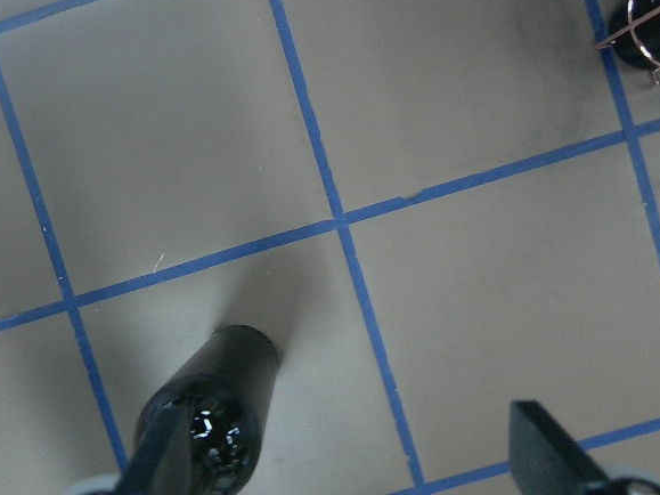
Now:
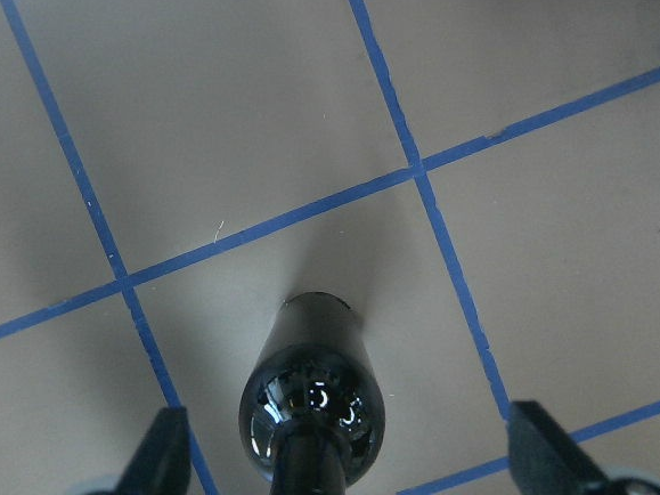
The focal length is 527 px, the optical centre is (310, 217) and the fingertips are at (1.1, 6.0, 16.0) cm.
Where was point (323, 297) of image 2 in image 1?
[246, 330]
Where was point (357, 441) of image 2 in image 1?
[229, 463]
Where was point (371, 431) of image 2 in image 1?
[244, 455]
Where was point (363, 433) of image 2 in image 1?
[235, 458]
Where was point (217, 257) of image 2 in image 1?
[155, 286]
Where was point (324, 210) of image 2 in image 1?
[254, 251]
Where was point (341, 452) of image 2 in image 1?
[205, 473]
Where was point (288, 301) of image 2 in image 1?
[216, 332]
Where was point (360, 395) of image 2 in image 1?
[239, 425]
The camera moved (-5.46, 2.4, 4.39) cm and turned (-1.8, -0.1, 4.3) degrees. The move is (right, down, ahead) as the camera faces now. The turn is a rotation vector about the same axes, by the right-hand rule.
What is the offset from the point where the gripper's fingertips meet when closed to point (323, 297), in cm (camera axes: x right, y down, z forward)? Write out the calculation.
Same point in image 1: (246, 330)
Lens distortion: small
Corrected for the turn = (246, 330) rotated by (1.8, 0.1, -4.3) degrees = (255, 317)
Disparity in x = 255 − 323 = -68 px
Pixels from centre = 255 − 310 = -55 px
Depth = (focal length × move right − pixels from centre × move ahead) ÷ disparity = (527 × (-5.46) − (-55) × 4.39) ÷ (-68) = (-2877.42 − (-241.45)) ÷ (-68) = -2635.97 ÷ (-68) = 38.8 cm
Right of the camera = (x − centre x) × depth ÷ focal length = (323 − 310) × 38.8 ÷ 527 = 1.0 cm
Down from the camera = (y − centre y) × depth ÷ focal length = (297 − 217) × 38.8 ÷ 527 = 5.9 cm
From the fingertips = (right, down, depth) − fingertips = (1.0, 5.9, 38.8) − (1.1, 6.0, 16.0) = (-0.1, -0.1, 22.8) cm
Would the fingertips close on that exact spot? no
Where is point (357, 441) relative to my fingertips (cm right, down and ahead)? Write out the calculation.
Same point in image 1: (229, 463)
Lens distortion: small
Corrected for the turn = (229, 463) rotated by (1.8, 0.1, -4.3) degrees = (249, 448)
Disparity in x = 249 − 357 = -108 px
Pixels from centre = 249 − 310 = -61 px
Depth = (focal length × move right − pixels from centre × move ahead) ÷ disparity = (527 × (-5.46) − (-61) × 4.39) ÷ (-108) = (-2877.42 − (-267.79)) ÷ (-108) = -2609.63 ÷ (-108) = 24.2 cm
Right of the camera = (x − centre x) × depth ÷ focal length = (357 − 310) × 24.2 ÷ 527 = 2.2 cm
Down from the camera = (y − centre y) × depth ÷ focal length = (441 − 217) × 24.2 ÷ 527 = 10.3 cm
From the fingertips = (right, down, depth) − fingertips = (2.2, 10.3, 24.2) − (1.1, 6.0, 16.0) = (1.1, 4.3, 8.2) cm
Would the fingertips close on that exact spot? no
